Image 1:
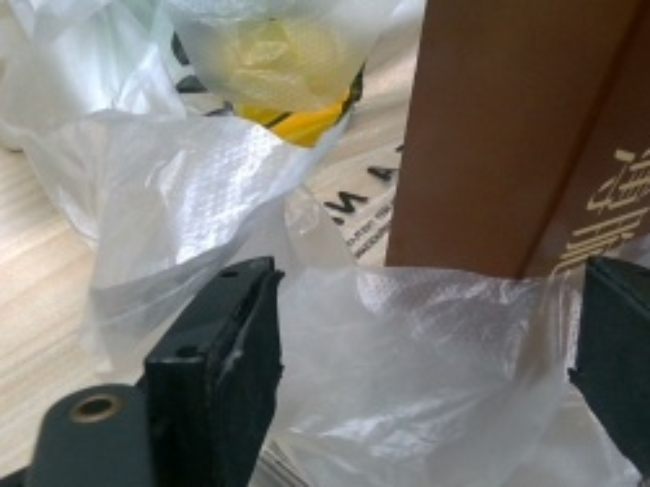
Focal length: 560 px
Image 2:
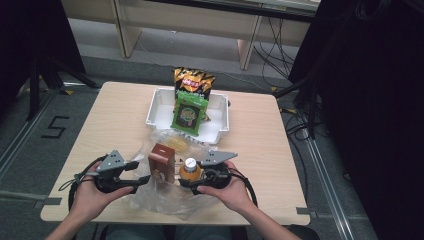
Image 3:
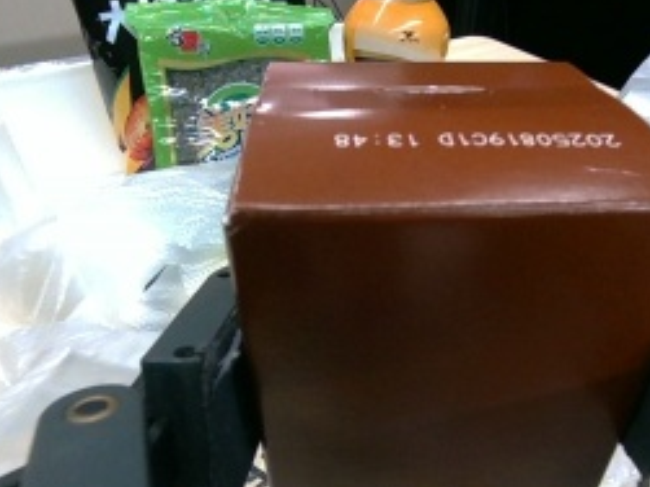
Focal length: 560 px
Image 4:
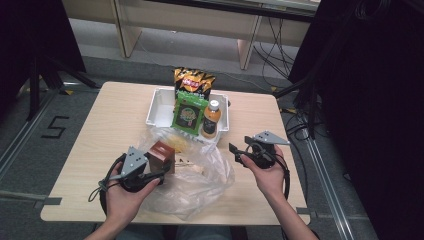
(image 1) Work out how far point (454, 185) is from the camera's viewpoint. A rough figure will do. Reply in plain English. Point (454, 185) sits about 12 cm away.
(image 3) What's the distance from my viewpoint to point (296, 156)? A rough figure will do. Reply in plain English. Close to 7 cm.
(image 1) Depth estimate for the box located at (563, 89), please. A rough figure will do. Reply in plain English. Close to 8 cm.
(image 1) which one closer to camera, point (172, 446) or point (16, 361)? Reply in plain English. That would be point (172, 446).
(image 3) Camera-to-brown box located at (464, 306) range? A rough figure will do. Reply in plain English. The depth is 7 cm.
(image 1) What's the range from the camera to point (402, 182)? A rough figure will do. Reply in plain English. Depth: 15 cm.
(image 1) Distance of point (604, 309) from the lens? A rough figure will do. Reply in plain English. It's roughly 8 cm from the lens.
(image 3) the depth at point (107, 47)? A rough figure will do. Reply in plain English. Somewhere near 34 cm.
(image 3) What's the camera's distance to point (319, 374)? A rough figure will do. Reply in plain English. Its depth is about 7 cm.
